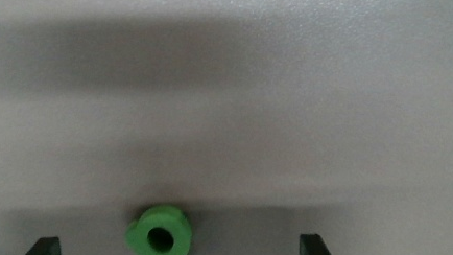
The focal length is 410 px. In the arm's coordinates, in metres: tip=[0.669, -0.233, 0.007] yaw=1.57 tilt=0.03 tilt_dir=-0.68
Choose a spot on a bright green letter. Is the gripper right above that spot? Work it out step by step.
Bright green letter: at (159, 242)
Where the gripper would land: (181, 241)
Offset right in the image ≈ -0.010 m
Offset up in the image ≈ -0.003 m
Image right, in the arm's axes = (cos(yaw), sin(yaw)) = (cos(1.57), sin(1.57)) = (0.001, 1.000)
Image up, in the arm's axes = (-sin(yaw), cos(yaw)) = (-1.000, 0.001)
Move = offset right × image right + offset up × image up = -0.010 × (0.001, 1.000) + (-0.003) × (-1.000, 0.001) = (0.003, -0.010) m
New position = tip + move = (0.669, -0.233) + (0.003, -0.010) = (0.672, -0.243) m
Distance to move = √(0.003² + (-0.010)²) = 0.010 m
Lined up (within 0.02 m)? 0.010 < 0.02, so yes
